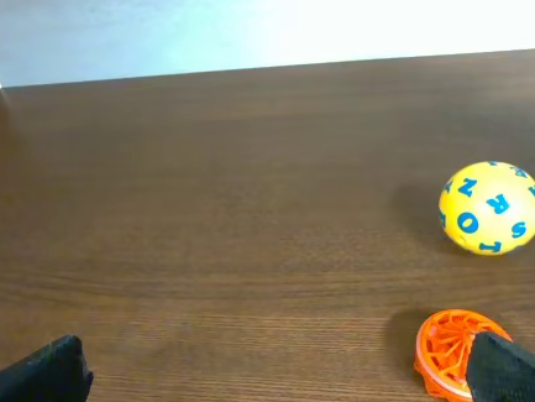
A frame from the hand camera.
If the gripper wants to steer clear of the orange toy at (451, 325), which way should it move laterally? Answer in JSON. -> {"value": "left"}
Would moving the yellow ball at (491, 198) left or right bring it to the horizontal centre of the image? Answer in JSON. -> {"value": "left"}
